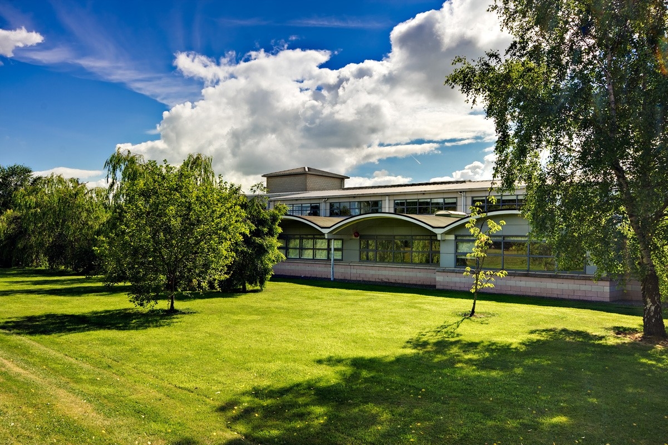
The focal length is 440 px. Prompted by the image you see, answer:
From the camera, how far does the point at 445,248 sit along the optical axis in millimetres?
25750

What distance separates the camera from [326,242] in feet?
108

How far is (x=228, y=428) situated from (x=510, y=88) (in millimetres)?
11292

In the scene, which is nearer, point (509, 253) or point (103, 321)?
point (103, 321)

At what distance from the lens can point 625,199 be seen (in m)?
11.8

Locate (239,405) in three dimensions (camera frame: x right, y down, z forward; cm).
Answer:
(-152, 294, 712)

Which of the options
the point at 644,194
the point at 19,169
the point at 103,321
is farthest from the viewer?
the point at 19,169

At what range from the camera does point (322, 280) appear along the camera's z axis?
2933 centimetres

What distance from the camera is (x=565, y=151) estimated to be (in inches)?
496

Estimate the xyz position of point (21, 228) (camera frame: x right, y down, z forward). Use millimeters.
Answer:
(-24508, 458, 34812)

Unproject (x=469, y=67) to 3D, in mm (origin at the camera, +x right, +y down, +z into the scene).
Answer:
(4243, -4870, 13898)

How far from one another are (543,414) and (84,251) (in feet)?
91.0

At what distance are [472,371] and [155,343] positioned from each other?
757 centimetres

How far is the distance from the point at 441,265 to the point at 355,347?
52.7ft

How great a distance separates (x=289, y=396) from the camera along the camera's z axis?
296 inches

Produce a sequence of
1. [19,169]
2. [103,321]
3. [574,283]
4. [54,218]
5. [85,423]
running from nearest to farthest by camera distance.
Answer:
[85,423], [103,321], [574,283], [54,218], [19,169]

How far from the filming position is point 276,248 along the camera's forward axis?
22453mm

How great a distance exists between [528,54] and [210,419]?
13004 mm

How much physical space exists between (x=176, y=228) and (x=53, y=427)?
9332 millimetres

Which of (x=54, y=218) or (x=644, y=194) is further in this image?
(x=54, y=218)

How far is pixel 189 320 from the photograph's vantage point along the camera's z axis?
14.3m

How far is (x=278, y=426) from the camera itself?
6.39 meters

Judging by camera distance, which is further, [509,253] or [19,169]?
[19,169]
